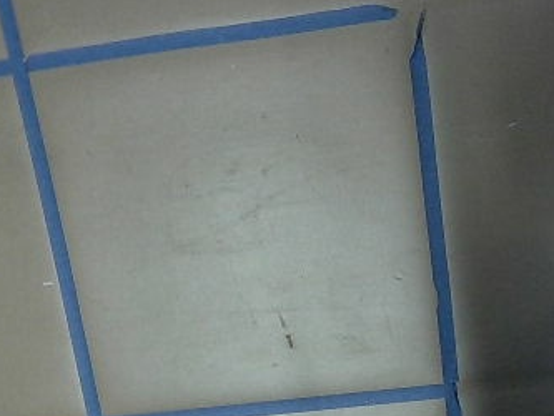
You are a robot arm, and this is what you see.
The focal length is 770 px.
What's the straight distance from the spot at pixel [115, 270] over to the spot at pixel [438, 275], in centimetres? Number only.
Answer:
20.2
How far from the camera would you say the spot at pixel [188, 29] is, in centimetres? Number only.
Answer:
47.3
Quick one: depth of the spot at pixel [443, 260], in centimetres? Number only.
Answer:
45.8
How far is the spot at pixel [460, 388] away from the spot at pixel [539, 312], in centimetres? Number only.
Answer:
6.9
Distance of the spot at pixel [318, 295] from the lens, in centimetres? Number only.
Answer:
47.7
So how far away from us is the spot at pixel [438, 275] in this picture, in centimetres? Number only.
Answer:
46.0
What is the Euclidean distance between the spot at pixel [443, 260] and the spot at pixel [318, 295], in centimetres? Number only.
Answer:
8.0
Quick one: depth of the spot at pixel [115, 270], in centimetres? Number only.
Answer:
50.1
